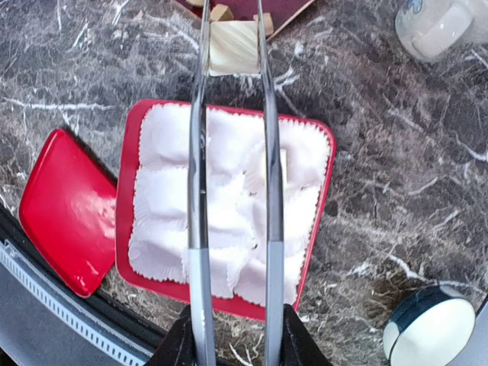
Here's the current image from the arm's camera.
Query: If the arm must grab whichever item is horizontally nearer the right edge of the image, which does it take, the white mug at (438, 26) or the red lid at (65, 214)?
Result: The white mug
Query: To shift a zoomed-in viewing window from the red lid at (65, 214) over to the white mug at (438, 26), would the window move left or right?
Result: Right
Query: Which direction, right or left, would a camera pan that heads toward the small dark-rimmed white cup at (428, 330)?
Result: Right
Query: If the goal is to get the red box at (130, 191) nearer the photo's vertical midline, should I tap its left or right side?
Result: Left
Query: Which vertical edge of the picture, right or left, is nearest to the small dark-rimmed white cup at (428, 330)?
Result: Right
